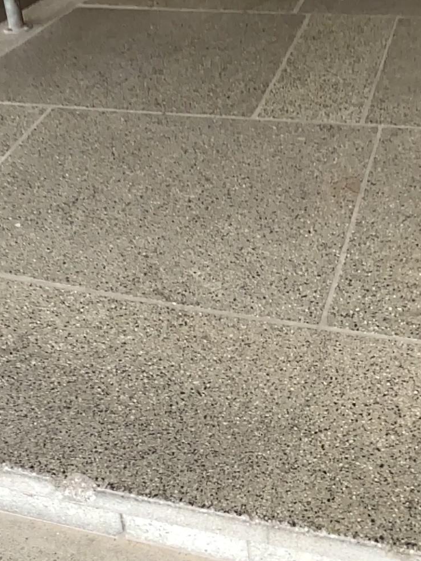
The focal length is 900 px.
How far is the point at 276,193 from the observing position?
5.74 ft

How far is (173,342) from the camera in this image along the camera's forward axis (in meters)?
1.38

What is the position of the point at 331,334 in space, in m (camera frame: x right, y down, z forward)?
(0.18, 0.08, 1.37)

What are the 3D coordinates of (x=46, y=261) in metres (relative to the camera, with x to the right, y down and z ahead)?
(-0.29, -0.03, 1.60)

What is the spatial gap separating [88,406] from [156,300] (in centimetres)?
27

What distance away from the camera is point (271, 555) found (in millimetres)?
1160

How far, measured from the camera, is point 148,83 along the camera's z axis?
7.41 feet

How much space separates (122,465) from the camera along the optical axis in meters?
1.17

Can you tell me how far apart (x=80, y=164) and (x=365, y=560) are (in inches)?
43.6

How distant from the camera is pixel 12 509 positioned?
1307mm

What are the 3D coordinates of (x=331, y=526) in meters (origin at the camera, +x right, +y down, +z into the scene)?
(0.15, 0.30, 1.07)

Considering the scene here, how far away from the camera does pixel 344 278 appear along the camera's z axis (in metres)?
1.50

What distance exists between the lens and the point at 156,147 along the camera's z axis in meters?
1.95

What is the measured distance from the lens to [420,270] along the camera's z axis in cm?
150
